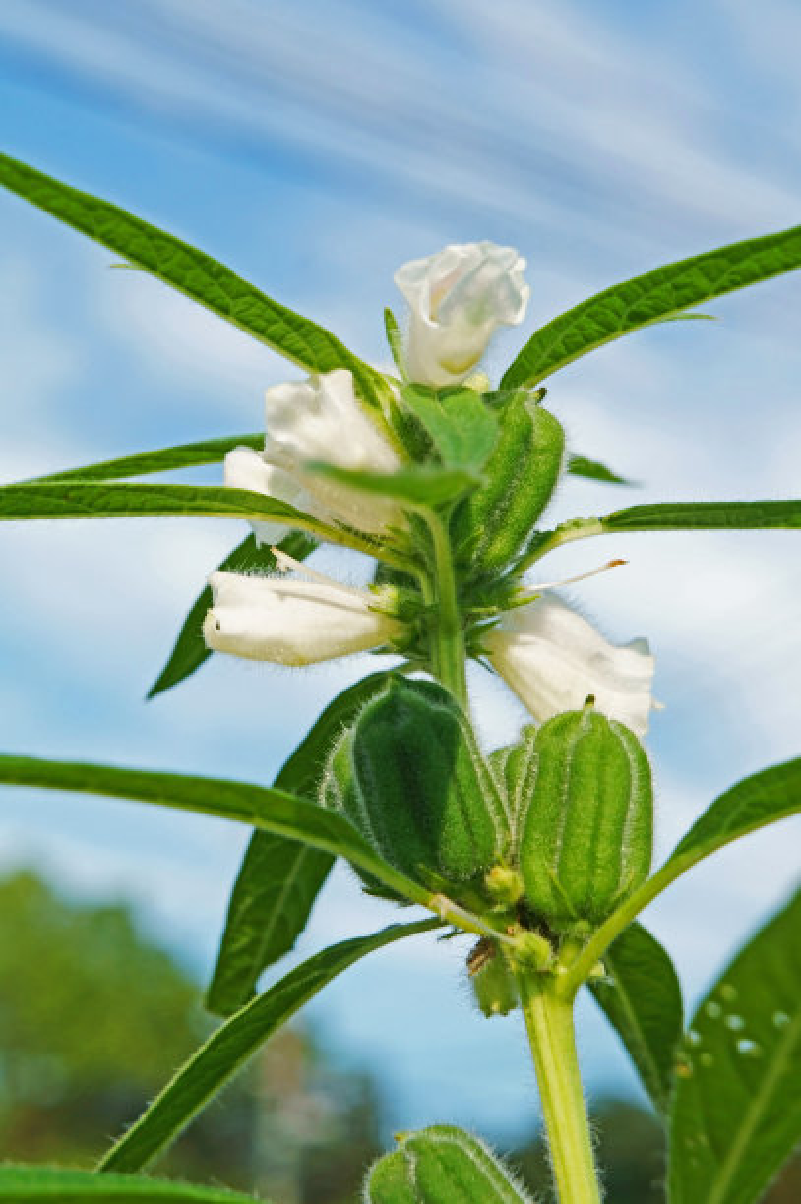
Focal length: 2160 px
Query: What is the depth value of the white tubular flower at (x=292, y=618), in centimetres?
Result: It's roughly 26.4 centimetres from the lens.
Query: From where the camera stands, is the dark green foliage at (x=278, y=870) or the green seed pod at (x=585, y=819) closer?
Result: Should be the green seed pod.
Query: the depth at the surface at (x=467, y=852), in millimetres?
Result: Somewhere near 241 millimetres.
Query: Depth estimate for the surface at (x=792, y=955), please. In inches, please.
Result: 8.1 inches.
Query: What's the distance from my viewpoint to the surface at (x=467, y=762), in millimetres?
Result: It's about 243 millimetres away.
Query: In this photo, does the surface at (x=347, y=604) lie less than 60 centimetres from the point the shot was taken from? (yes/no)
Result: Yes.
